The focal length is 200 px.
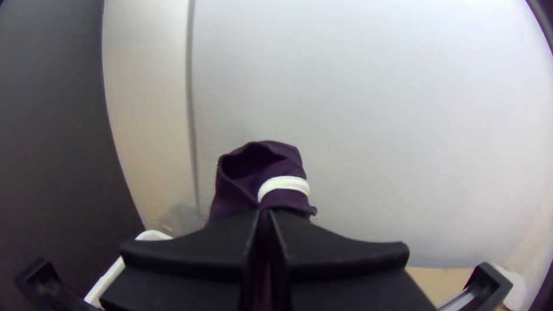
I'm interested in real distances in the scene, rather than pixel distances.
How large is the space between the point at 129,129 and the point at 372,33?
3.043 ft

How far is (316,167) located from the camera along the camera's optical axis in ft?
1.843

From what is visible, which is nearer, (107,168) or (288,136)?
(288,136)

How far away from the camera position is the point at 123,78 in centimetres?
59.2

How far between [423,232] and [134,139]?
1200 mm

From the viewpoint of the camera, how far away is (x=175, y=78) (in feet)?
1.799

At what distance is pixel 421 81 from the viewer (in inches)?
14.92

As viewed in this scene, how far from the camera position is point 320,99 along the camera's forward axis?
478 millimetres

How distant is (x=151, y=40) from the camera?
1.641 feet

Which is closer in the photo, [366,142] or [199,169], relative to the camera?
[366,142]

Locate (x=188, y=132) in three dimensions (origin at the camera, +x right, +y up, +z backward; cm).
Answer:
(-28.7, 7.8, -62.5)

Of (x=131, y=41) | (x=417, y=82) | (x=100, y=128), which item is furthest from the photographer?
(x=100, y=128)

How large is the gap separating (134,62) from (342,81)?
0.691 m

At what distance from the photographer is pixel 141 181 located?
837mm

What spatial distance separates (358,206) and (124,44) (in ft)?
3.269

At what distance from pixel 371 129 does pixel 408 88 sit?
146 millimetres

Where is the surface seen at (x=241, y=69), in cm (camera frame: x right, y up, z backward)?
(-9.0, 22.5, -49.4)

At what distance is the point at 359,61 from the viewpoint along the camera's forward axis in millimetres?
408

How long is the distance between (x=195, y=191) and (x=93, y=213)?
591mm

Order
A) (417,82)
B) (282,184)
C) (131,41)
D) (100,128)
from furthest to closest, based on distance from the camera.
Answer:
(100,128)
(131,41)
(417,82)
(282,184)

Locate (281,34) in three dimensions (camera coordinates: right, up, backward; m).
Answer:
(0.015, 0.289, -0.427)

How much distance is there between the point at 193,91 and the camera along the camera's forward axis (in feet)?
1.829
